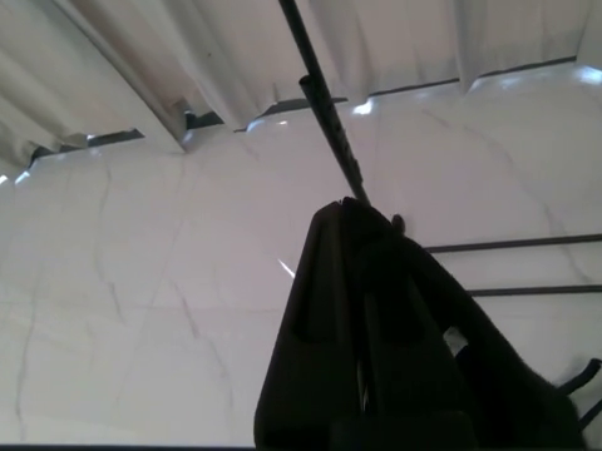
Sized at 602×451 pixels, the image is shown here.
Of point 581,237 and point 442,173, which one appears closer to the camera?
point 581,237

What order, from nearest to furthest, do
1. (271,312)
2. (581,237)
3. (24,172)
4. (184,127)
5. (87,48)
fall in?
(581,237), (271,312), (87,48), (184,127), (24,172)

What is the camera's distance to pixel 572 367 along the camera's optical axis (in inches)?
36.85

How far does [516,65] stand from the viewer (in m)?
1.42

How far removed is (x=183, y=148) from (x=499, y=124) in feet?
4.39

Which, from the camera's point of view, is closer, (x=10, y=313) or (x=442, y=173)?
(x=442, y=173)

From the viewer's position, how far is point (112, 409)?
1339mm

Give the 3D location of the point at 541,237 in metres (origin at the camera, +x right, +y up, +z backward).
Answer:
(0.671, -0.033, -1.117)

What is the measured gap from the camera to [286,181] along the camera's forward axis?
1.59 metres

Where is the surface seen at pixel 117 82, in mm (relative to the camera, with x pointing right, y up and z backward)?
(-725, 568, -1617)

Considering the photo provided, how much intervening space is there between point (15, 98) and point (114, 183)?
2.038 feet

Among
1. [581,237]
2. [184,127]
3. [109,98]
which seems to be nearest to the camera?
[581,237]

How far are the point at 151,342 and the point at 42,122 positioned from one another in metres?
1.42

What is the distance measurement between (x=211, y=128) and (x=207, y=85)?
33.8 centimetres

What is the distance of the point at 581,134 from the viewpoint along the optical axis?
123.5 centimetres

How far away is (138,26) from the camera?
1513 mm

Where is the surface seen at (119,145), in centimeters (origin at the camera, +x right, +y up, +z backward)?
(-94.4, 41.6, -214.0)

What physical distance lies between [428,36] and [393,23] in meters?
0.13

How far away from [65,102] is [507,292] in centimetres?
202.4

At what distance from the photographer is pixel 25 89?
1.90 meters

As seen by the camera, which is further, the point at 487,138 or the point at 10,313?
the point at 10,313

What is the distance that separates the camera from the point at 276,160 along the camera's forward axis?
1667 mm

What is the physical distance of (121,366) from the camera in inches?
55.76
